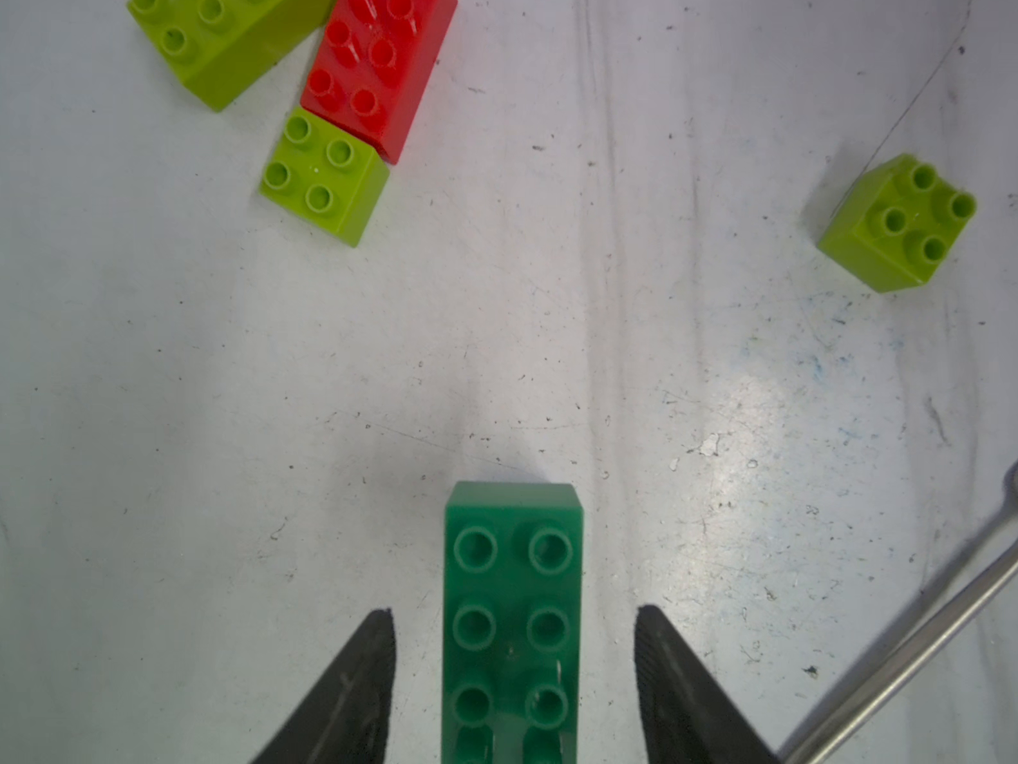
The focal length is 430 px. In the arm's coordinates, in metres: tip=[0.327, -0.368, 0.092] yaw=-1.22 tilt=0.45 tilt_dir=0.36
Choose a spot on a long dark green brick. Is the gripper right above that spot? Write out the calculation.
Long dark green brick: at (510, 594)
Where the gripper would land: (506, 624)
Error right in the picture ≈ 0.001 m
Error up in the picture ≈ 0.008 m
Picture right, in the arm's axes = (cos(yaw), sin(yaw)) = (cos(-1.22), sin(-1.22)) = (0.344, -0.939)
Picture up, in the arm's axes = (-sin(yaw), cos(yaw)) = (0.939, 0.344)
Move = error right * picture right + error up * picture up = 0.001 * (0.344, -0.939) + 0.008 * (0.939, 0.344) = (0.008, 0.002) m
Goal = tip + move = (0.327, -0.368) + (0.008, 0.002) = (0.335, -0.366) m
Length of the move = sqrt(0.008^2 + 0.002^2) = 0.008 m
Lined up (within 0.02 m)? 0.008 < 0.02, so yes
